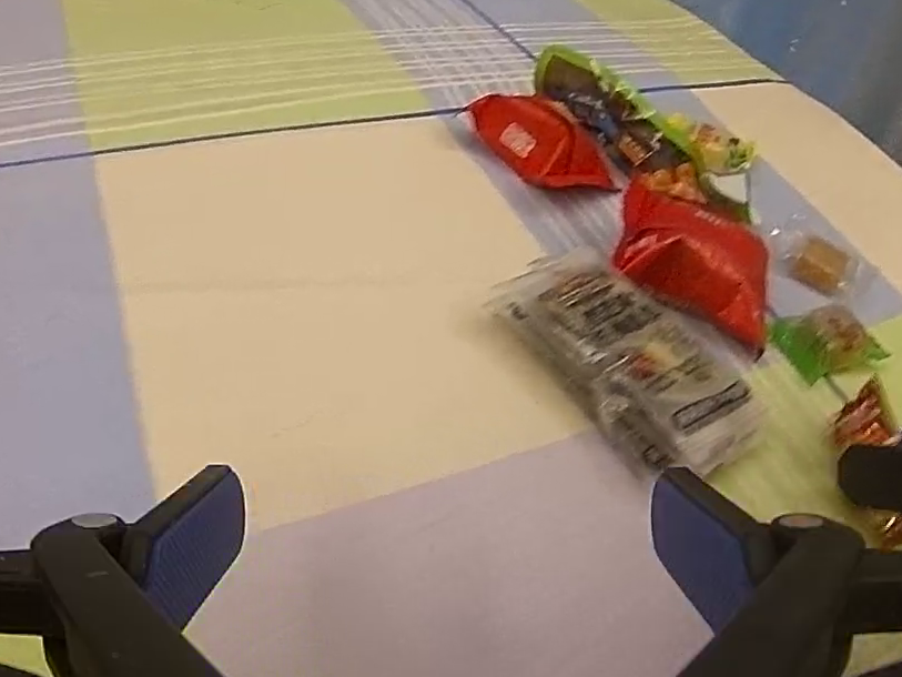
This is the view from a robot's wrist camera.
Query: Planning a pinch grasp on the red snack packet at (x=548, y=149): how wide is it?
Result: 3.1cm.
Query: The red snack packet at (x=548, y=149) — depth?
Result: 31.4cm.
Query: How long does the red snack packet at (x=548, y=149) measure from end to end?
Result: 5.2cm.
